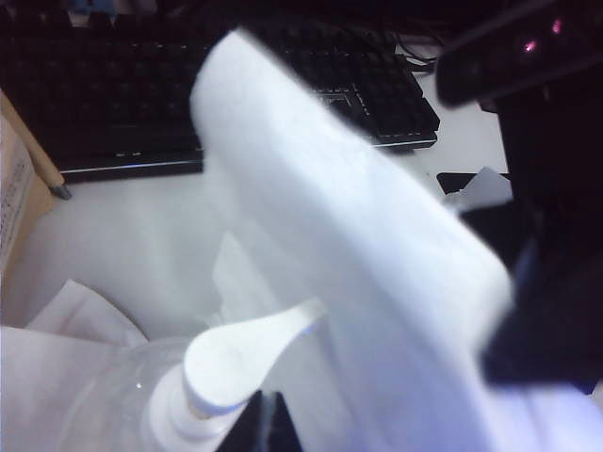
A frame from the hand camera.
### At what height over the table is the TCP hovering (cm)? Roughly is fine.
around 17 cm

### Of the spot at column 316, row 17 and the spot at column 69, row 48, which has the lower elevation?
the spot at column 316, row 17

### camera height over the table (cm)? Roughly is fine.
around 27 cm

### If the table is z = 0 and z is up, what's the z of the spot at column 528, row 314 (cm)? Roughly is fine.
around 19 cm

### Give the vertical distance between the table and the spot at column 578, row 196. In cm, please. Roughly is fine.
around 19 cm

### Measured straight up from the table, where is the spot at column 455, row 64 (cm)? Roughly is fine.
around 20 cm

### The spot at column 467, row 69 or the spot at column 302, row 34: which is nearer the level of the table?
the spot at column 302, row 34

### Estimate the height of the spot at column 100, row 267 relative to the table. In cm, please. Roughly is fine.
around 0 cm

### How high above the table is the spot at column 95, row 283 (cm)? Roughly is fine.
around 0 cm

